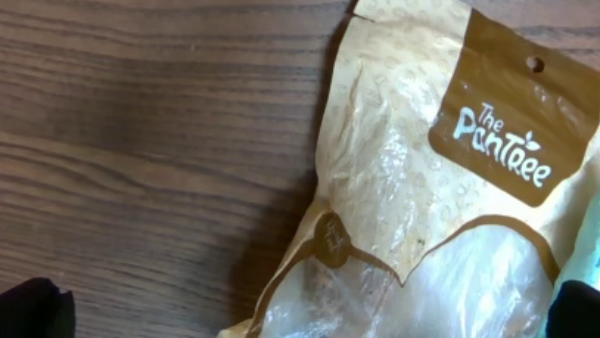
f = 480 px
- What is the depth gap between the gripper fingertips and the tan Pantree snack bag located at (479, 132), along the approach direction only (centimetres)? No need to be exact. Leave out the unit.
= 9
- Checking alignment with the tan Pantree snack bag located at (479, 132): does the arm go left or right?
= right
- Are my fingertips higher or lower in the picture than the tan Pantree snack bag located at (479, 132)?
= lower
